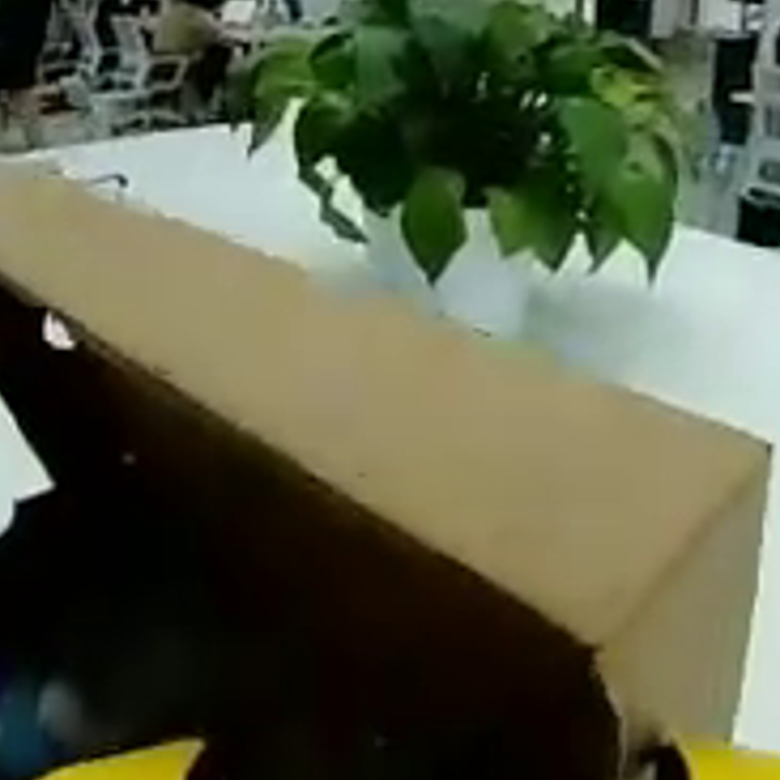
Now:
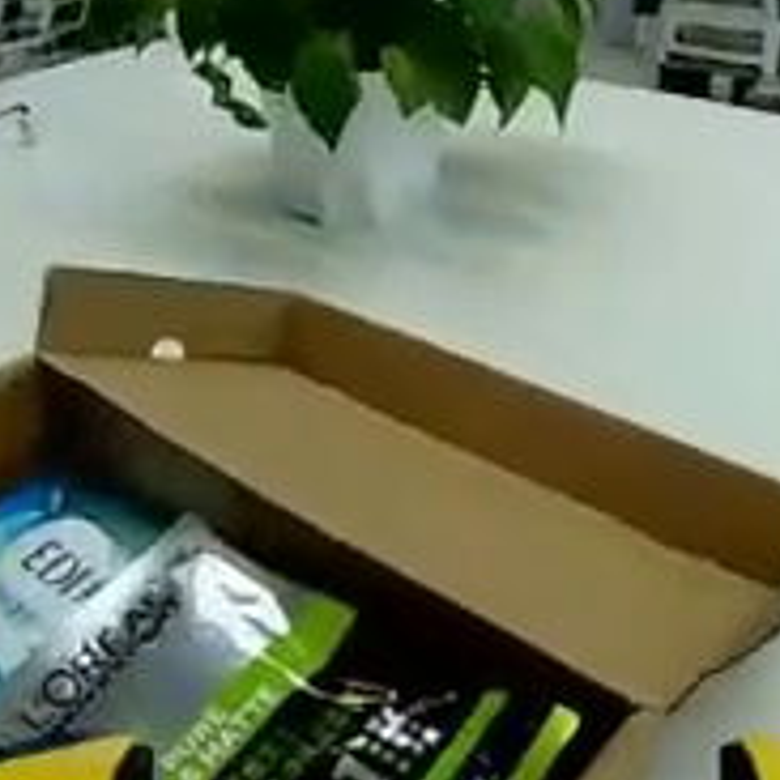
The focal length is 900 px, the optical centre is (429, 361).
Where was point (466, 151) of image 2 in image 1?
[556, 293]
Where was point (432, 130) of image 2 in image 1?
[527, 271]
